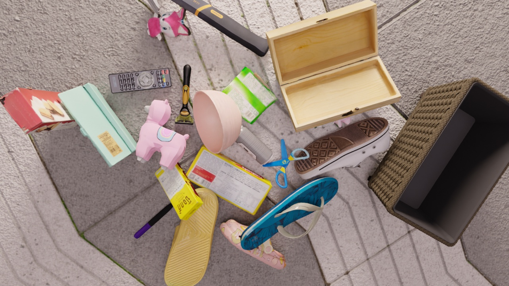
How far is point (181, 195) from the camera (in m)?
0.854
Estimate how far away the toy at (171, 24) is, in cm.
84.1
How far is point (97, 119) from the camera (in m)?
0.796
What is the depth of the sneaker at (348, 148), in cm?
90.6
